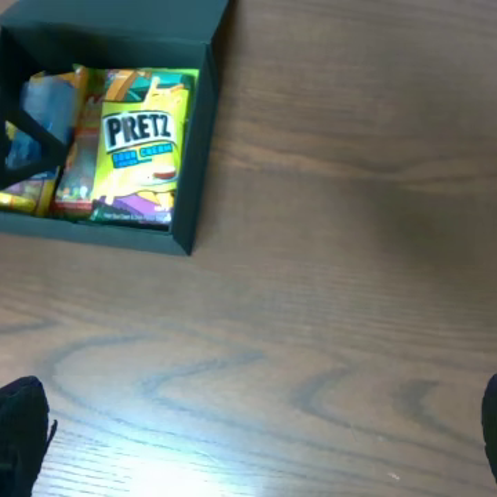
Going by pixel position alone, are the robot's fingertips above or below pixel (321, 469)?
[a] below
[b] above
b

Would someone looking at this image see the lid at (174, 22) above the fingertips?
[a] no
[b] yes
b

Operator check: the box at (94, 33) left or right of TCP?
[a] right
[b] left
b

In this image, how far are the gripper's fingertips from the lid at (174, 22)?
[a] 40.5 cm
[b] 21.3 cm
a

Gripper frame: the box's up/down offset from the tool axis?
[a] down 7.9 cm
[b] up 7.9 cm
b

